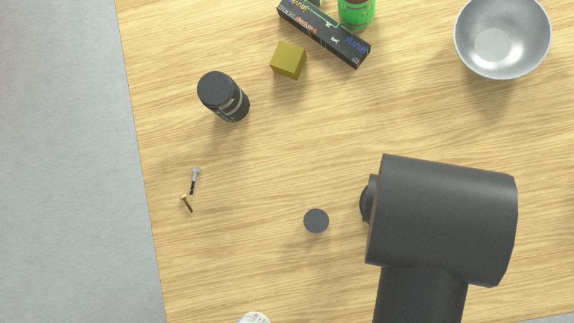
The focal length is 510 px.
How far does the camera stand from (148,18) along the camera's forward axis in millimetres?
996

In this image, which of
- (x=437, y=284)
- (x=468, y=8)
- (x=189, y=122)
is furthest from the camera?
(x=189, y=122)

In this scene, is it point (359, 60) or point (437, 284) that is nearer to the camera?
point (437, 284)

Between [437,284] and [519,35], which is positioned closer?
[437,284]

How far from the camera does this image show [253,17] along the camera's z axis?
3.175 feet

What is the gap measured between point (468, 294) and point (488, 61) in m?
0.403

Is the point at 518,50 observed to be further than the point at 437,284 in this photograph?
Yes

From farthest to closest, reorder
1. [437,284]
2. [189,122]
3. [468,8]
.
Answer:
1. [189,122]
2. [468,8]
3. [437,284]

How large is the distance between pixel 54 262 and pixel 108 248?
207 millimetres

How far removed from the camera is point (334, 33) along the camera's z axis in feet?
2.975

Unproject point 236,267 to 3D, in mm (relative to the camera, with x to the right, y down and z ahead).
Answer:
(-92, 191, 922)

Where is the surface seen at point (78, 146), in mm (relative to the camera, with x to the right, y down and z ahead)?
(-747, -54, 1837)

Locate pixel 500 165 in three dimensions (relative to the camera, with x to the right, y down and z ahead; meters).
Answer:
(0.367, 0.007, 0.881)

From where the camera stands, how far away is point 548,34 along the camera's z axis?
83.7 cm

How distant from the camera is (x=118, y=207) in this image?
179.3 cm

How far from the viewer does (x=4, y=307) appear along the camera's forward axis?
1809 millimetres

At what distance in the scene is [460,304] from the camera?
0.309 m

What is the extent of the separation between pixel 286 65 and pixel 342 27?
120 millimetres

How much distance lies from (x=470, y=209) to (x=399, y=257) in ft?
0.160

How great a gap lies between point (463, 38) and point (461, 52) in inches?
1.13

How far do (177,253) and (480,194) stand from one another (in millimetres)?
735

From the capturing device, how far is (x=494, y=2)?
87.8cm

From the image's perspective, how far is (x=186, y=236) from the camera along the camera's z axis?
940mm
